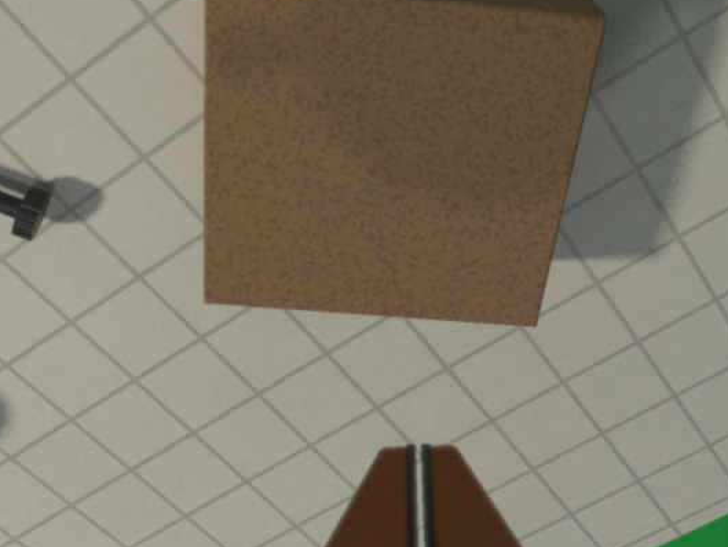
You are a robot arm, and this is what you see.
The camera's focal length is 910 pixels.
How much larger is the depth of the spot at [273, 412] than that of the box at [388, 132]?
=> 3.6 in
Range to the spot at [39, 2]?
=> 9.2 in
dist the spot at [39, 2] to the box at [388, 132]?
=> 3.8 in
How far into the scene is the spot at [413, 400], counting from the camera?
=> 11.9 in
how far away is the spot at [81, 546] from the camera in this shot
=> 13.3 in
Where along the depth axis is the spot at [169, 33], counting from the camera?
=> 9.4 in
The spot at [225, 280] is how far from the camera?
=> 9.3 in
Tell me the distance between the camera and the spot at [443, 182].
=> 8.7 in
